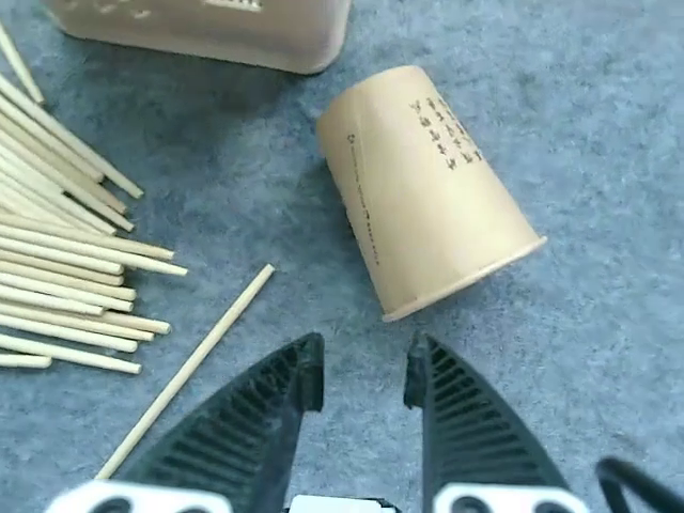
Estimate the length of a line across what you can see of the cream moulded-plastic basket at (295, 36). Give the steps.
True span ≈ 13.2 cm
Opposite edges: (76, 36), (344, 36)
Apparent span = 344 - 76 = 268 px
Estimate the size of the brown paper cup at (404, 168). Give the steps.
True span ≈ 8.8 cm
Opposite edges: (360, 84), (467, 286)
Apparent span = √((467 - 360)² + (286 - 84)²) = 229 px
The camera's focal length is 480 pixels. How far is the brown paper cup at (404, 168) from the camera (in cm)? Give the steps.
Distance from the camera = focal length · true span / apparent span = 480 · 8.8 / 229 = 18.4 cm
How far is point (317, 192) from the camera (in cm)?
23.8
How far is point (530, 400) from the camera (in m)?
0.24
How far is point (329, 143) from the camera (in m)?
0.20
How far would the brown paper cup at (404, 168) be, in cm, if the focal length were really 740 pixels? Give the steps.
Distance from the camera = focal length · true span / apparent span = 740 · 8.8 / 229 = 28.4 cm
